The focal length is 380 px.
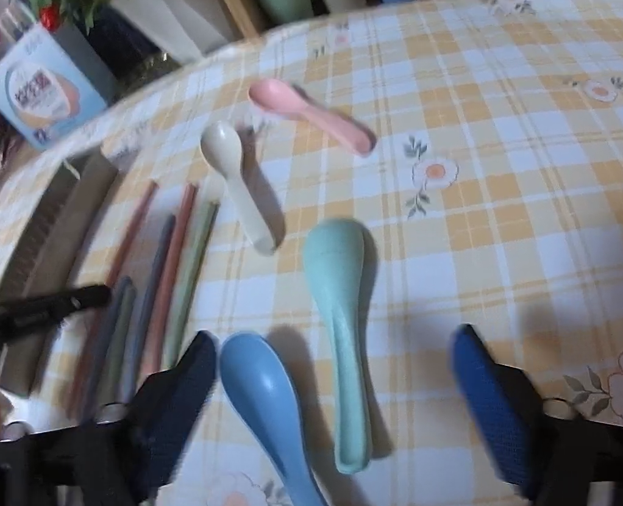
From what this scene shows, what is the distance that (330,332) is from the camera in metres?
0.191

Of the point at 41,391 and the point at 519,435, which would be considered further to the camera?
the point at 41,391

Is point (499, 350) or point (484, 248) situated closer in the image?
point (499, 350)

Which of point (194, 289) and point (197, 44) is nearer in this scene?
point (194, 289)

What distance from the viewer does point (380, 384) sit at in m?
0.174

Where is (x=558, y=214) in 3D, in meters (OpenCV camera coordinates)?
(0.141, -0.021, 0.181)

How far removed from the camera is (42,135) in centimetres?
64.7

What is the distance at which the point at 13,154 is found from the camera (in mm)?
845

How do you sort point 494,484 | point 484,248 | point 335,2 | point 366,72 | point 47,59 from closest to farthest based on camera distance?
point 494,484, point 484,248, point 366,72, point 335,2, point 47,59

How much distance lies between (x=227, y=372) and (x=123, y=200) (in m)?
0.245

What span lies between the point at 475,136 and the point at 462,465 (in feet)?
0.666

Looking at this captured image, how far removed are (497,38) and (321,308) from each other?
0.299 m

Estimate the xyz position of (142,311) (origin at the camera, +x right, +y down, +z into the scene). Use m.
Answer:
(-0.122, 0.043, 0.252)

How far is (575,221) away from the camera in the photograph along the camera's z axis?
174 millimetres

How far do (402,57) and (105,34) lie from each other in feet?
2.044

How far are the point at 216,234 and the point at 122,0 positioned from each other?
0.350m

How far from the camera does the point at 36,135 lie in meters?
0.646

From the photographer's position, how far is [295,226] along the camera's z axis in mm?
245

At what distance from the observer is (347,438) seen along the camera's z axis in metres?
0.155

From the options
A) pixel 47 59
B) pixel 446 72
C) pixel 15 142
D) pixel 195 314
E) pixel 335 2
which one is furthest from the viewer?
pixel 15 142

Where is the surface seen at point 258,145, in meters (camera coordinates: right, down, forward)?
(-0.045, -0.090, 0.307)

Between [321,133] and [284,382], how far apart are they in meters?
0.193

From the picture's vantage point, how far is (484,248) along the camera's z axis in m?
0.190
